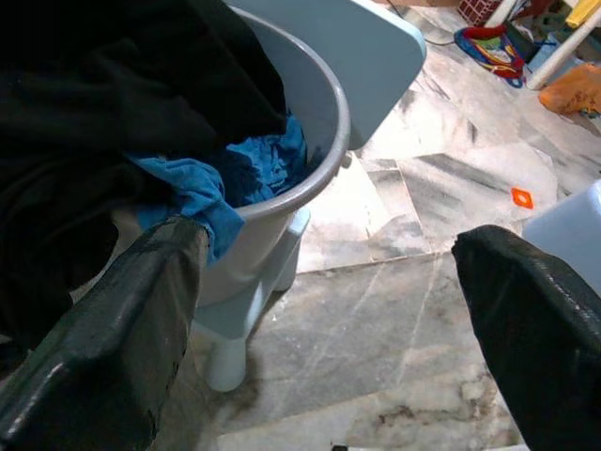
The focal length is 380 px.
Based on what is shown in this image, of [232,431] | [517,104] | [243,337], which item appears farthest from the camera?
[517,104]

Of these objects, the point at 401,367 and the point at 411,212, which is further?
the point at 411,212

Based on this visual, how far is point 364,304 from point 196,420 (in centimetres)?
44.5

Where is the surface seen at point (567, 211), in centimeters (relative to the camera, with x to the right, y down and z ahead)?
(12.9, -0.6, 18.1)

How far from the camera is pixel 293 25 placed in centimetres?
48.2

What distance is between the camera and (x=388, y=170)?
1.152m

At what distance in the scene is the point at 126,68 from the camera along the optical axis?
0.266 m

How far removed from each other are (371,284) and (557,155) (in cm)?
93.5

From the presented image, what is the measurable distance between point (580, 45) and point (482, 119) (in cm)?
51.3

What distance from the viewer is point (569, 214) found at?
18.0 cm

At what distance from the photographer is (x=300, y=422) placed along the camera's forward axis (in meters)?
0.764

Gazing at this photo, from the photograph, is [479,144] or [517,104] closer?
[479,144]

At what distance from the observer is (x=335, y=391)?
31.82 inches

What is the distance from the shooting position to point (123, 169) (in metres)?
0.260

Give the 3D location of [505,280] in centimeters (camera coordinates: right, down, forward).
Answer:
(4.3, 1.2, 7.8)

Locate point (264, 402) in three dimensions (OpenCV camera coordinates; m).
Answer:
(-0.073, 0.365, 0.770)

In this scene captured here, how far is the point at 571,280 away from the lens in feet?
0.225

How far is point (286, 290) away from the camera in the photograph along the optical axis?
2.950 ft

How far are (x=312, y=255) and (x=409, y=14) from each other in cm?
129.2

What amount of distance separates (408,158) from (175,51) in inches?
40.15

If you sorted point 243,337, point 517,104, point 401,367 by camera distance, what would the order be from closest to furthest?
1. point 243,337
2. point 401,367
3. point 517,104

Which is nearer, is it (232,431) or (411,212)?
(232,431)

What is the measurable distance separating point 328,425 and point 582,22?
1591 mm
